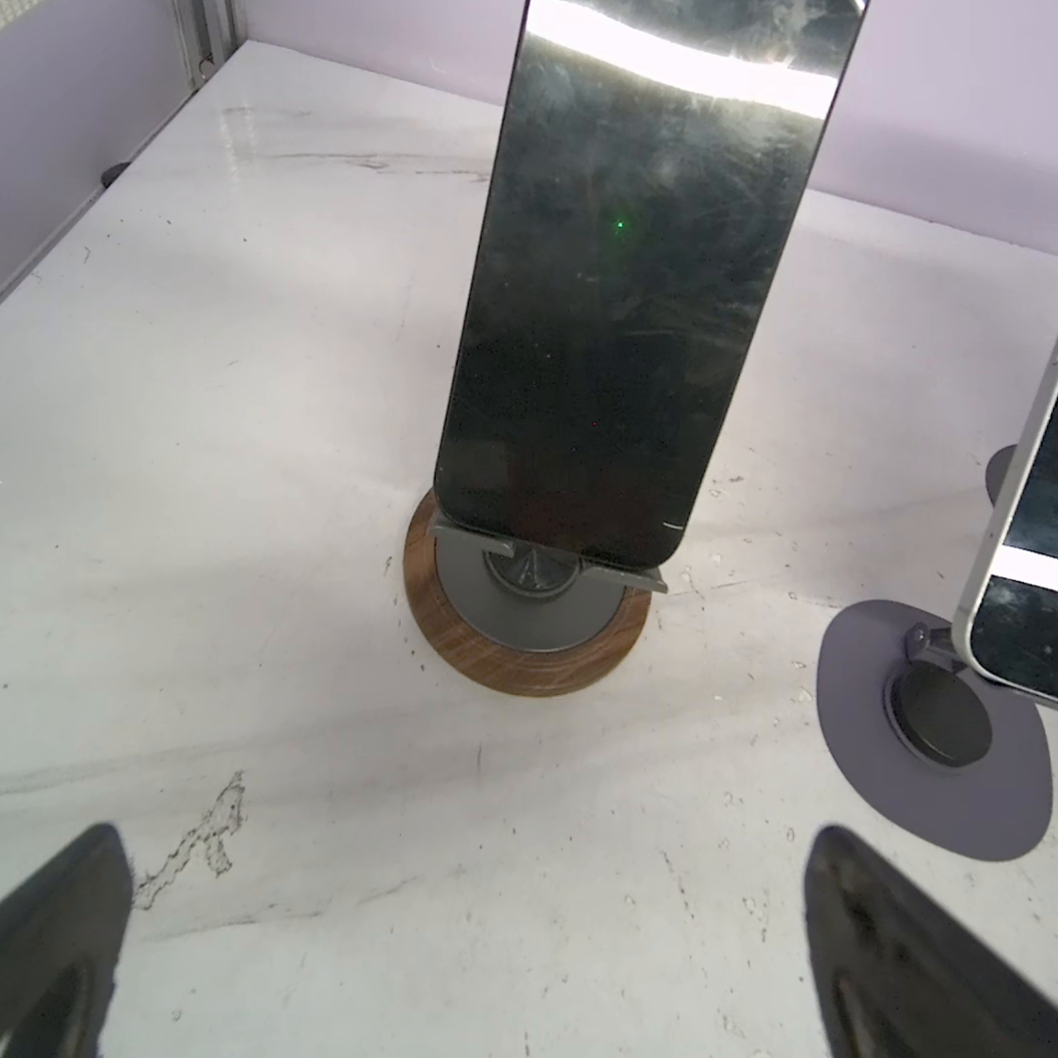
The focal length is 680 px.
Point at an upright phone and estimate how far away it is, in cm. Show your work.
Position in the image: (643, 234)
Edge pixels: (490, 189), (784, 247)
Apparent size = √((784 - 490)² + (247 - 189)²) = 300 px
True size ≈ 7.1 cm
Depth = focal length · true size / apparent size = 680 · 7.1 / 300 = 16.1 cm
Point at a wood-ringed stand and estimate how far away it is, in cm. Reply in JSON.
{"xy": [519, 641], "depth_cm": 23.4}
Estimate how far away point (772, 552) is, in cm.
27.5
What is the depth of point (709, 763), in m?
0.227
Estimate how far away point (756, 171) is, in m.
0.155
